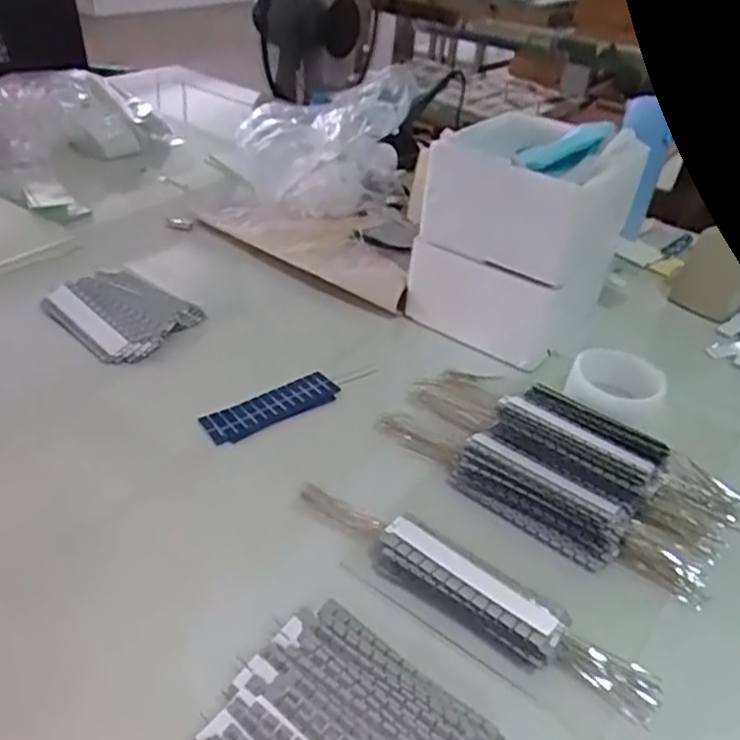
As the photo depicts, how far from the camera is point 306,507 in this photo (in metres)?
0.542

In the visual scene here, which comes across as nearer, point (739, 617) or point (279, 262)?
point (739, 617)

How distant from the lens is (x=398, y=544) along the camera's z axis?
49.4 centimetres

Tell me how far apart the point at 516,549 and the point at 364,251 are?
1.563 feet

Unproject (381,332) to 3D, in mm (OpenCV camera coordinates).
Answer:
(13, -44, 792)

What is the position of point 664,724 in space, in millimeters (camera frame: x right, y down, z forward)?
(184, 222, 426)

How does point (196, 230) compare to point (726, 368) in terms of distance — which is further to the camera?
point (196, 230)

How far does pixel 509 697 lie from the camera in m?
0.427

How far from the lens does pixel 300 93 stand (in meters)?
2.144

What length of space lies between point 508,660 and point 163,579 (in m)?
0.293

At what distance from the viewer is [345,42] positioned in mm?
1972

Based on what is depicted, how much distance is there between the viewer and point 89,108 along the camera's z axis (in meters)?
1.130

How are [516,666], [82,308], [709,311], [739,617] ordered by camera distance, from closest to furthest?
[516,666], [739,617], [82,308], [709,311]

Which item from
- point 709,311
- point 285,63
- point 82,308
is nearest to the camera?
point 82,308

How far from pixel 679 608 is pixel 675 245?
0.753 m

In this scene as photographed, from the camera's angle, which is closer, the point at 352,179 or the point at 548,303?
the point at 548,303

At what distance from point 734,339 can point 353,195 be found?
0.569 m

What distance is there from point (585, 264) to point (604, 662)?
453 millimetres

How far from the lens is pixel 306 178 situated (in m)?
1.012

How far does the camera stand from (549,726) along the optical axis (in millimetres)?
414

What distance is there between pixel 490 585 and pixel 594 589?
0.094 meters

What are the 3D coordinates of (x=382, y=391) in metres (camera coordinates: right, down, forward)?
(0.012, 0.021, 0.688)

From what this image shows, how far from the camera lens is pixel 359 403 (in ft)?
2.182
